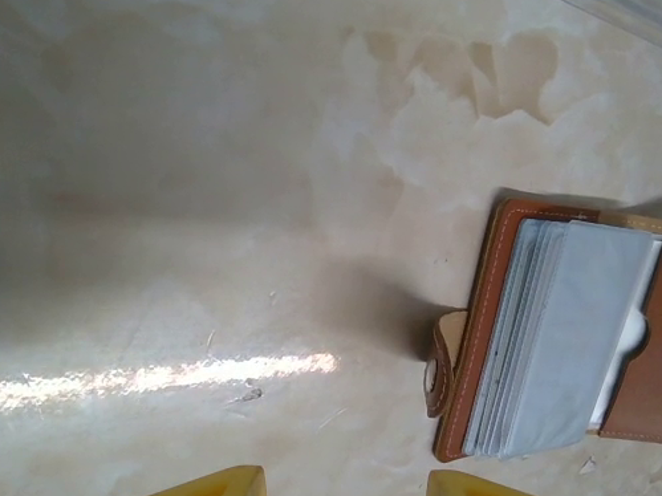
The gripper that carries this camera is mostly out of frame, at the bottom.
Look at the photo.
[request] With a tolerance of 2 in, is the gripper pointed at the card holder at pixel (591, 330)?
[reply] No
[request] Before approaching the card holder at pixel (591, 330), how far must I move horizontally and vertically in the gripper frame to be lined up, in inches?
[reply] Right by 3.8 in; down by 1.2 in
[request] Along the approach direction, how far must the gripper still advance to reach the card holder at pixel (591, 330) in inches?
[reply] 4.5 in
